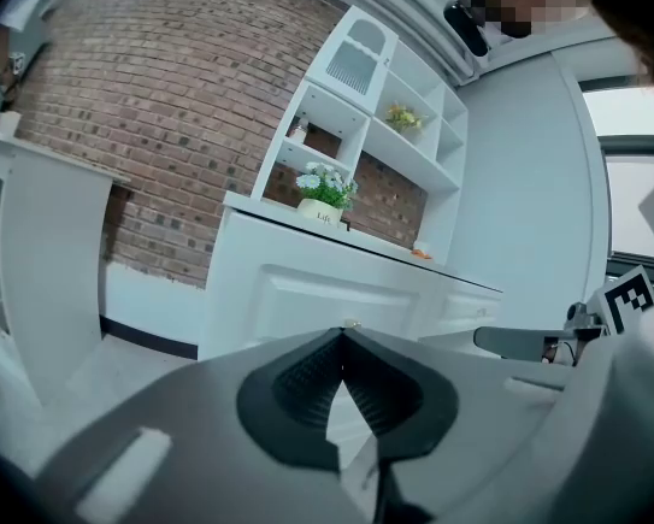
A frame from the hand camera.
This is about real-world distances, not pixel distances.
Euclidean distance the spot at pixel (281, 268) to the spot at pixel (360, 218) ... 86.2 centimeters
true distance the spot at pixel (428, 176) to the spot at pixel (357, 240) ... 93.2 centimeters
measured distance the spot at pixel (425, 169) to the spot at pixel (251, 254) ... 98.7 centimeters
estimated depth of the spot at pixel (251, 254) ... 20.6 centimeters
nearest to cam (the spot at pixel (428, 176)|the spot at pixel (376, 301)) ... the spot at pixel (376, 301)
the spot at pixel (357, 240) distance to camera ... 24.9 centimeters
